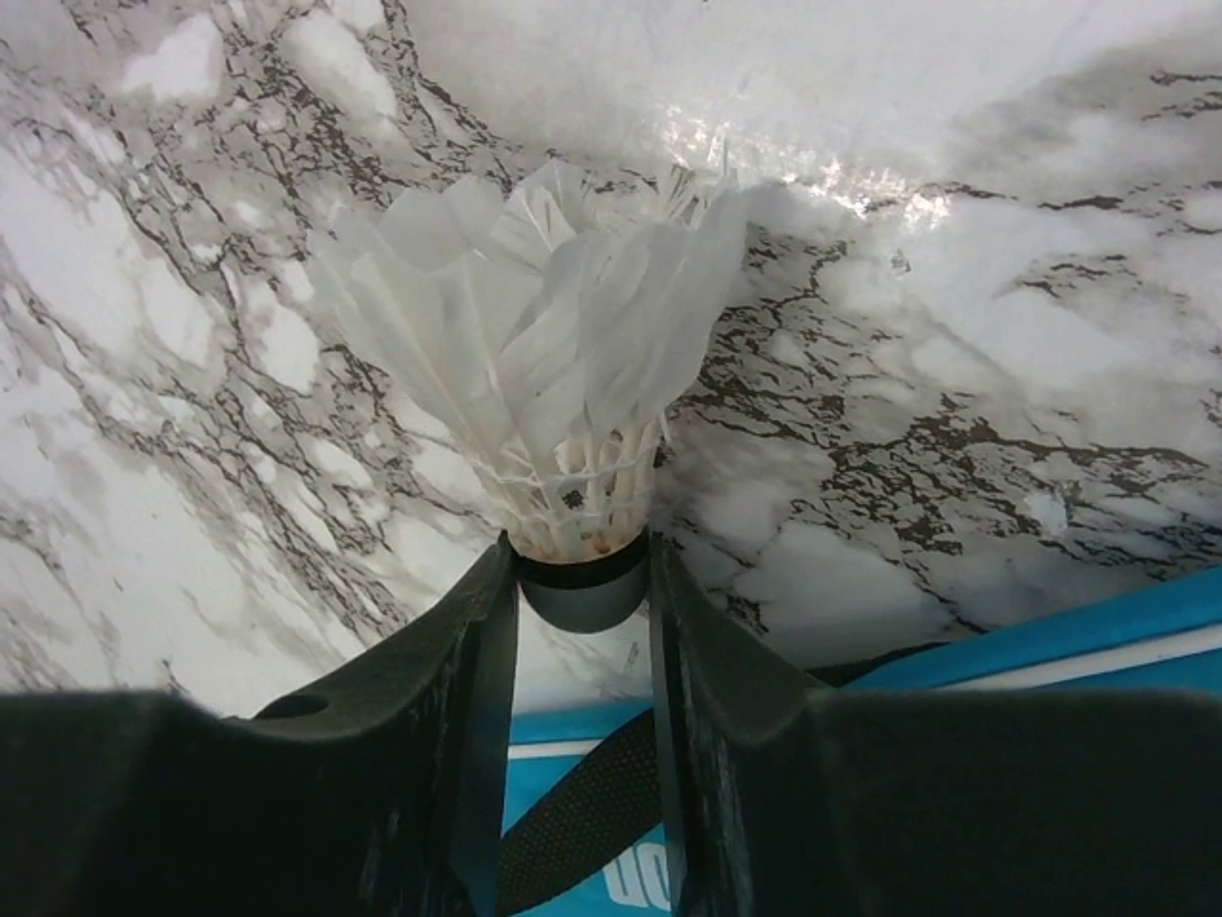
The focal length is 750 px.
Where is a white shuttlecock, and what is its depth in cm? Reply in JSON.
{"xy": [545, 316], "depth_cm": 10.7}
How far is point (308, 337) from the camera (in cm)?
18.6
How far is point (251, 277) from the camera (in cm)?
19.1
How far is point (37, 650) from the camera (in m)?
0.314
